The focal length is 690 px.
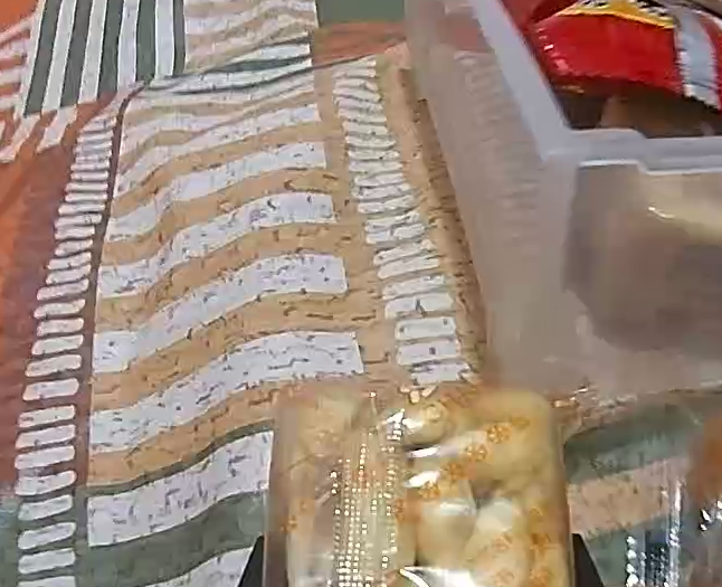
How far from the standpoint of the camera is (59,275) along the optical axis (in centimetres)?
19.7

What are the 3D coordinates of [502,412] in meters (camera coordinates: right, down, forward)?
(0.022, 0.018, 0.103)

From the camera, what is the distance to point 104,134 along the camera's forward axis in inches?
9.73

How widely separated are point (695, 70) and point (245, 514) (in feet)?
0.433

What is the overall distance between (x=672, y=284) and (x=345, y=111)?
5.60 inches

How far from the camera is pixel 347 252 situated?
0.178 metres

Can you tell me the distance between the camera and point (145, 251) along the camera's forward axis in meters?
0.197

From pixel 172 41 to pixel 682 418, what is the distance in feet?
1.174

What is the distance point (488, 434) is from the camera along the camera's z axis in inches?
3.95

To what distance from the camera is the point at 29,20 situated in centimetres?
40.7

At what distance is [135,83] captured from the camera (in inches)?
14.86

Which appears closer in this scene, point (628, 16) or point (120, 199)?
point (628, 16)

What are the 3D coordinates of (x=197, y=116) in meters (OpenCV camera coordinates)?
(-0.060, -0.065, 0.242)

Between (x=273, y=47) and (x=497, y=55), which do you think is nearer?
(x=497, y=55)

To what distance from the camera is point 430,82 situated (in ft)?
0.666

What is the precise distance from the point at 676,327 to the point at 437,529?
6.1 centimetres

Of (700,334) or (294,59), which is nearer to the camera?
(700,334)

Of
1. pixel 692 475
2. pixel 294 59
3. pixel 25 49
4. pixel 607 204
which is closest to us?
pixel 607 204

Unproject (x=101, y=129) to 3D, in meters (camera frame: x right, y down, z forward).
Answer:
(-0.102, -0.066, 0.251)

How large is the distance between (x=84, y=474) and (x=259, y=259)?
0.230ft

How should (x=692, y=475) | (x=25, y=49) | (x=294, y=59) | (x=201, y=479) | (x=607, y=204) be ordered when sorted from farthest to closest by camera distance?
(x=25, y=49), (x=294, y=59), (x=201, y=479), (x=692, y=475), (x=607, y=204)

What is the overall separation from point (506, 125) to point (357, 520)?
0.214 ft

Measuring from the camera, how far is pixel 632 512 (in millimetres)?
125
